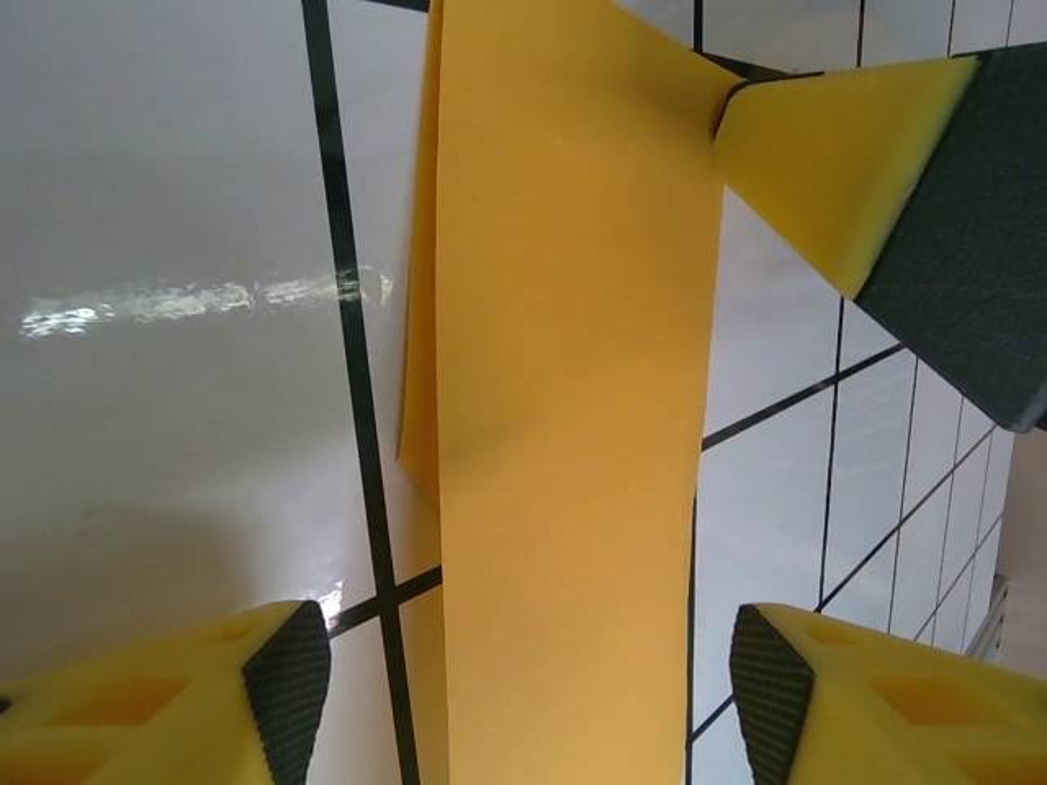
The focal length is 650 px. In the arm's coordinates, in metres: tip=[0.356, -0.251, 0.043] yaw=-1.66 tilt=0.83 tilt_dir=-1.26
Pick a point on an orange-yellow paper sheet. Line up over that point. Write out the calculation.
Orange-yellow paper sheet: pixel (573, 192)
Spot straight below the gripper: (400, 564)
Gap right in the image ≈ 0.042 m
Gap up in the image ≈ 0.068 m
Image right, in the arm's axes = (cos(yaw), sin(yaw)) = (cos(-1.66), sin(-1.66)) = (-0.089, -0.996)
Image up, in the arm's axes = (-sin(yaw), cos(yaw)) = (0.996, -0.089)
Move = gap right × image right + gap up × image up = 0.042 × (-0.089, -0.996) + 0.068 × (0.996, -0.089) = (0.064, -0.048) m
Target = tip + move = (0.356, -0.251) + (0.064, -0.048) = (0.420, -0.299) m
Length of the move = √(0.064² + (-0.048)²) = 0.080 m
Lined up to begin with (within 0.02 m)? 0.080 ≥ 0.02, so no
